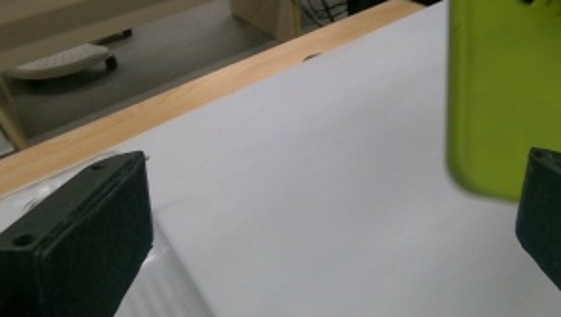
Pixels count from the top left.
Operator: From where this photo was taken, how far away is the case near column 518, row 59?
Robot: It's about 0.207 m away.
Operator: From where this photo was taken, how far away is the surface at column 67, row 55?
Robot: It's about 1.798 m away.
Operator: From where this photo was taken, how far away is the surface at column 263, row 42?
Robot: It's about 1.960 m away.
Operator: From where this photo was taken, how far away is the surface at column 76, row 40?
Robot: It's about 1.370 m away.
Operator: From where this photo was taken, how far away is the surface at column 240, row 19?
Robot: It's about 2.168 m away.
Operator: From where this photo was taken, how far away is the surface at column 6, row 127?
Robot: It's about 1.360 m away.
